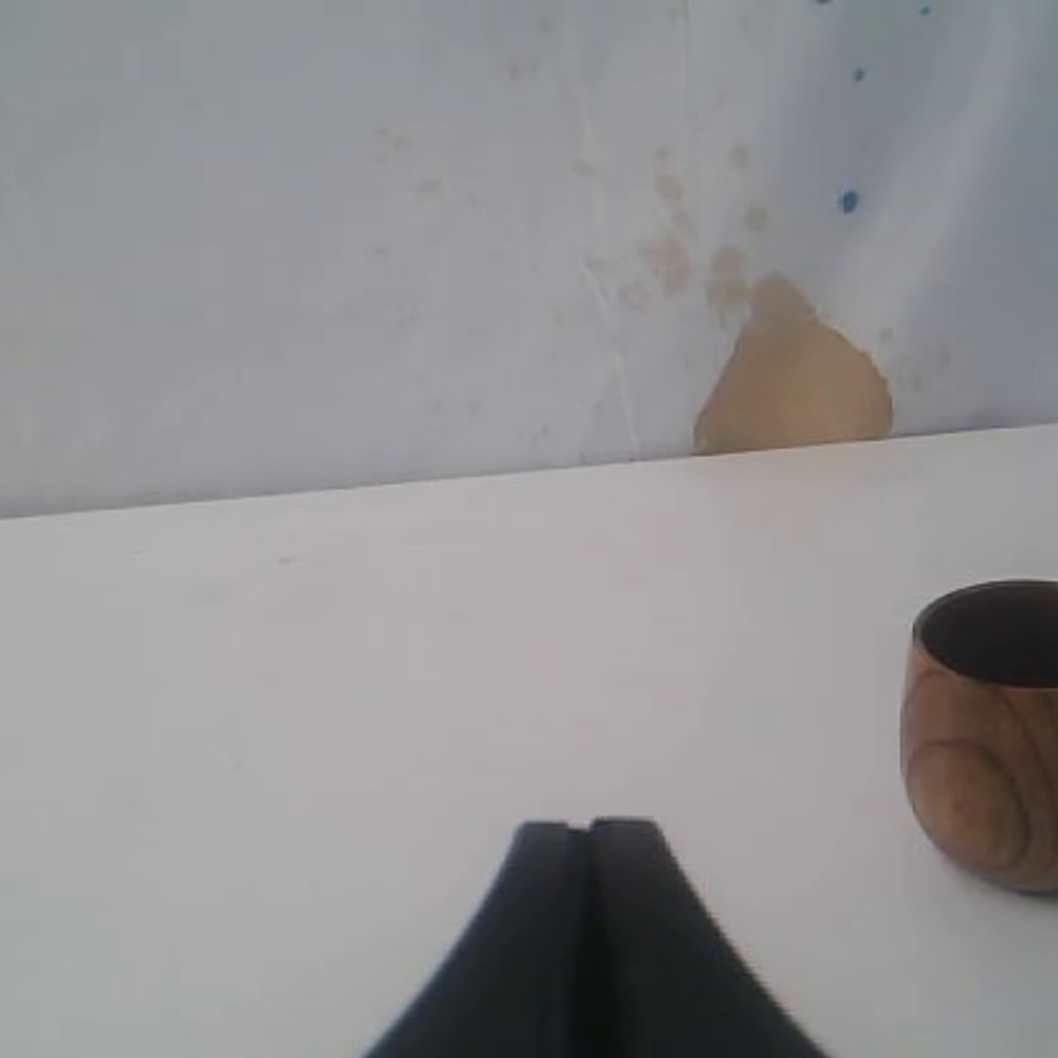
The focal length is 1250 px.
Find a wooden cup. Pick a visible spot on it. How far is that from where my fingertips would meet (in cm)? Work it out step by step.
Where the fingertips would meet: pixel (581, 889), depth ≈ 12.0 cm
Wooden cup: pixel (1028, 735), depth ≈ 34.9 cm
Forward = object depth − fingertip depth = 34.9 − 12.0 = 22.9 cm
Right of the fingertips ≈ 12.7 cm
Down from the fingertips ≈ 1.8 cm
Distance = √(forward² + right² + down²) = √(22.9² + 12.7² + 1.8²) = 26.2 cm
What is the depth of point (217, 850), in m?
0.454
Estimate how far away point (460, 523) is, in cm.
67.7
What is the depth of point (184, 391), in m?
0.727
